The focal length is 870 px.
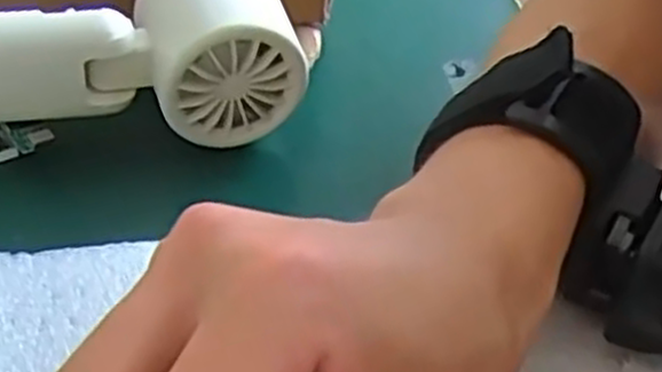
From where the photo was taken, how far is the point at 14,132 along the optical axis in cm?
31.6

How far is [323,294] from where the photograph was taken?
0.155m

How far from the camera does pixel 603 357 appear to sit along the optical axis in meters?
0.263

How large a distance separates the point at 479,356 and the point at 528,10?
0.630 feet

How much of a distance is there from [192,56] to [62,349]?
110 mm

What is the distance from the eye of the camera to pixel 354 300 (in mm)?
159

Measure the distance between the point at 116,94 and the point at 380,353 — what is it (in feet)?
0.628

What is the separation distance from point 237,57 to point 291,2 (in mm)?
83

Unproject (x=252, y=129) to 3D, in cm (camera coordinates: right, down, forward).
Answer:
(-3.0, -2.1, 33.2)

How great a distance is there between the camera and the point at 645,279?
24.3 cm

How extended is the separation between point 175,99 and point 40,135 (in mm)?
51

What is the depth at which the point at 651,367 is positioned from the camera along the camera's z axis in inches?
10.21

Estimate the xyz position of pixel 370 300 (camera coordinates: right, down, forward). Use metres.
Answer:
(0.007, 0.021, 0.162)

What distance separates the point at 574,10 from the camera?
0.323m

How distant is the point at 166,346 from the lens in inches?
6.19

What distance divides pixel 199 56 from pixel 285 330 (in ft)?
0.552

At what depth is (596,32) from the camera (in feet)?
1.015

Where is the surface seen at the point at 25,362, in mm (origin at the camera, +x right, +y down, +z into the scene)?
(-88, 51, 241)
